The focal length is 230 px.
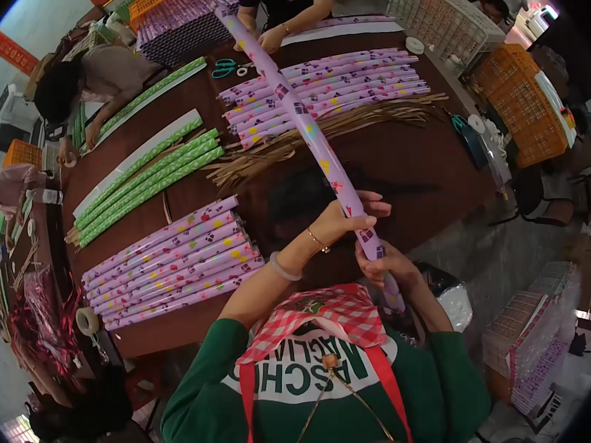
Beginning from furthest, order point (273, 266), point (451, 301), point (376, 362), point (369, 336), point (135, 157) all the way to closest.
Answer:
point (451, 301)
point (135, 157)
point (273, 266)
point (369, 336)
point (376, 362)

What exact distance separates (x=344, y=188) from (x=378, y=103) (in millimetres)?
472

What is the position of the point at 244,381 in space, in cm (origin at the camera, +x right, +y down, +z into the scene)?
(-5.4, 17.8, 20.1)

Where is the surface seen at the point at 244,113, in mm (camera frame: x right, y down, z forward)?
(-148, -325, 615)

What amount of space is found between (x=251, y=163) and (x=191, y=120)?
0.27 m

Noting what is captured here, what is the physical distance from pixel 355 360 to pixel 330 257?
508mm

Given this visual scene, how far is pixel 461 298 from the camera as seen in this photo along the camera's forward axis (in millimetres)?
793

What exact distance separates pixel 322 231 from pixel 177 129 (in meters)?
0.59

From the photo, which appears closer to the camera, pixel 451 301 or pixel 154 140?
pixel 154 140

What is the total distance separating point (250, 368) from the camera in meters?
0.22

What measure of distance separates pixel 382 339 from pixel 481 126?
925 millimetres

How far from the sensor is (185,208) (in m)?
0.63

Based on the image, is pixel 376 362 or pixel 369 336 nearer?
pixel 376 362

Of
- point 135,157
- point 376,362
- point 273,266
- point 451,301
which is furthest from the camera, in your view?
point 451,301

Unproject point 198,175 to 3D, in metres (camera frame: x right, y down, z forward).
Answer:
(-0.290, -0.140, 0.630)

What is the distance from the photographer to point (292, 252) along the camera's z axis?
37.2cm

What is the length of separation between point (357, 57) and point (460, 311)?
1.12m

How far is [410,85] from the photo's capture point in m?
0.63

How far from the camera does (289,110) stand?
1.045 ft

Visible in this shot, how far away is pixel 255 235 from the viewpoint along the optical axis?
611mm

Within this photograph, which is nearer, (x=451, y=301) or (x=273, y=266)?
(x=273, y=266)

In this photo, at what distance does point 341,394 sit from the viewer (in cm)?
18.3

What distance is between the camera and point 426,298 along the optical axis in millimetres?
370
